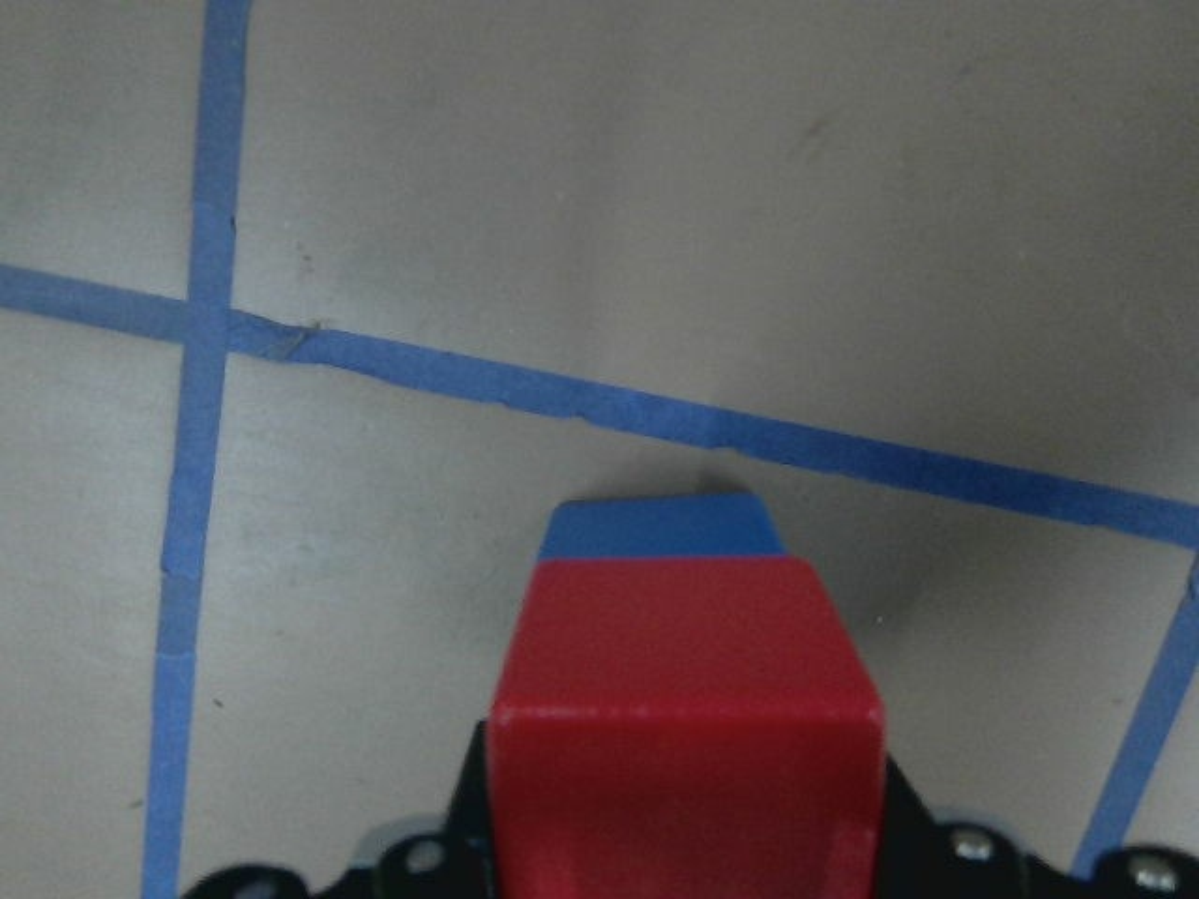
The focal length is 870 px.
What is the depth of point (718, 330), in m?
0.19
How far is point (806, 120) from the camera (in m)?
0.18
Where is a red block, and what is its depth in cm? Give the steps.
Pixel: (684, 729)
Edge pixels: (488, 728), (881, 728)
Apparent size = 881 − 488 = 393 px
Actual size ≈ 5.2 cm
Depth = focal length × actual size ÷ apparent size = 870 × 5.2 ÷ 393 = 11.5 cm
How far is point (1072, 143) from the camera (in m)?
0.18
